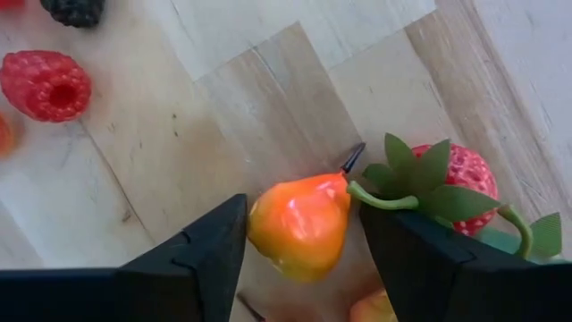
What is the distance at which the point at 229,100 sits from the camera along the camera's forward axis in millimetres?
105

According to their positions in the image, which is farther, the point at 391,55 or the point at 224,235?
the point at 391,55

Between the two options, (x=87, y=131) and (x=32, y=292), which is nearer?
(x=32, y=292)

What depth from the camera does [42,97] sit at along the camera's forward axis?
0.089 meters

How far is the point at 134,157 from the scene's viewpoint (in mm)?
109

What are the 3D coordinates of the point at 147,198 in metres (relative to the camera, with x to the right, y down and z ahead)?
(-0.052, 0.014, 0.111)

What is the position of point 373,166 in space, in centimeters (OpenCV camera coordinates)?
(3.2, 0.2, 10.6)

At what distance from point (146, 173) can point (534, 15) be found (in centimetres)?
14.9

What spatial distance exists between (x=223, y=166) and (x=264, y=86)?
0.033 m

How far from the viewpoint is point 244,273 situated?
0.378ft

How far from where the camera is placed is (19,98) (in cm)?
8.9

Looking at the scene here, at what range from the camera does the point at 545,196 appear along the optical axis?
4.30 inches

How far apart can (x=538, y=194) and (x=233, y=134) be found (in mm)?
117

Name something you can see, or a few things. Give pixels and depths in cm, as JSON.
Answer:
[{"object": "strawberry", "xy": [460, 182], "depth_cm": 8.3}, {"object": "raspberry", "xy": [45, 85], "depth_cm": 8.9}, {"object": "small orange pear", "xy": [299, 223], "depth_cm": 8.8}]

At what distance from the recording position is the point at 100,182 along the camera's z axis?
11.1 centimetres

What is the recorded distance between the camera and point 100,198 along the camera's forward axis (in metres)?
0.112

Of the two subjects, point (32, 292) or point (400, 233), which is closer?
point (32, 292)
